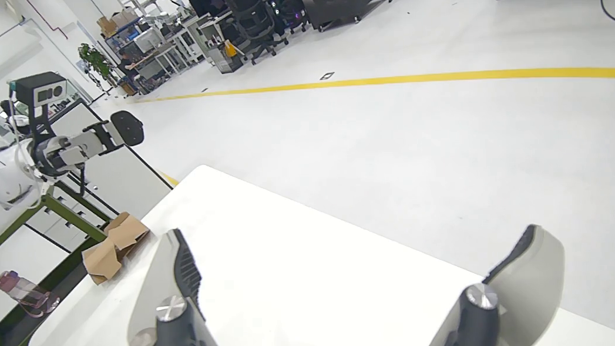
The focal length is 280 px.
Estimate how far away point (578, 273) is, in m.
0.768
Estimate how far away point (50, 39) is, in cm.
460.1
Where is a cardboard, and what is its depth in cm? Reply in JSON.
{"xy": [102, 261], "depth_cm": 56.9}
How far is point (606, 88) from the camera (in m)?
1.175
